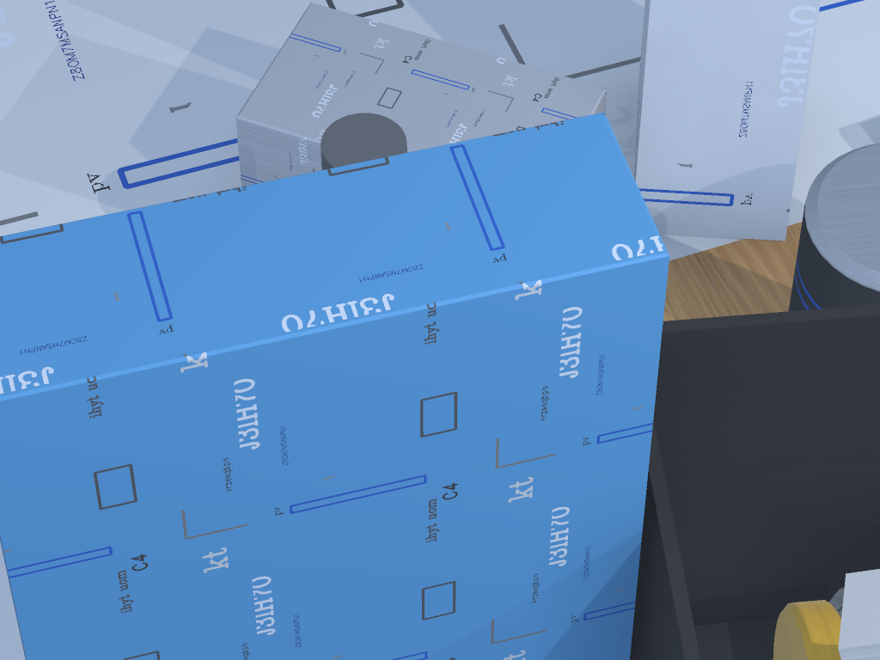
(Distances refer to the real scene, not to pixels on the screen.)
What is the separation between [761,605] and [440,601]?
207 mm

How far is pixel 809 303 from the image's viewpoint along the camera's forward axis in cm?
97.2

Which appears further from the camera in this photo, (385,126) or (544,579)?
(385,126)

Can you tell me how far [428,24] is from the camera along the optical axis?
46.33 inches

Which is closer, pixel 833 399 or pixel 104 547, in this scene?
pixel 104 547

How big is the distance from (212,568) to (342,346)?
9.2 cm

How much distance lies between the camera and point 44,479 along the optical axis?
0.701 metres

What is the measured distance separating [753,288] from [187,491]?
0.410 m

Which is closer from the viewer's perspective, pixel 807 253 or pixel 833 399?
pixel 833 399

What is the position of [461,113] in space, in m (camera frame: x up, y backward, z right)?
(0.083, -1.037, 0.008)

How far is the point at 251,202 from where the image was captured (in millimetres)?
715

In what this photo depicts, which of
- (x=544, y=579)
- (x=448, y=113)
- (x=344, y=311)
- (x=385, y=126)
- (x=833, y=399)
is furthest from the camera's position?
(x=448, y=113)

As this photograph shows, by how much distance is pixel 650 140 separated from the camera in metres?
1.056

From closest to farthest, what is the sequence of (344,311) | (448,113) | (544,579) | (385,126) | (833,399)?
(344,311), (544,579), (833,399), (385,126), (448,113)

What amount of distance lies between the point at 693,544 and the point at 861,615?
11.6cm

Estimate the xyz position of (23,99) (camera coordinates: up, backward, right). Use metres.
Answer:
(0.098, -1.147, -0.177)

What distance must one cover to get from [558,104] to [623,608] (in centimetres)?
27.4

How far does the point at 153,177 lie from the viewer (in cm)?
111.8

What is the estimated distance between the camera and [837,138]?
1.132 meters

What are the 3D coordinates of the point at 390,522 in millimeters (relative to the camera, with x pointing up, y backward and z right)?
(-54, -759, -14)

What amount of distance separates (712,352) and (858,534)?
12.2cm

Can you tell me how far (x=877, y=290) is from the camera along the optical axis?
939 millimetres

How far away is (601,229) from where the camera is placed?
0.709 metres
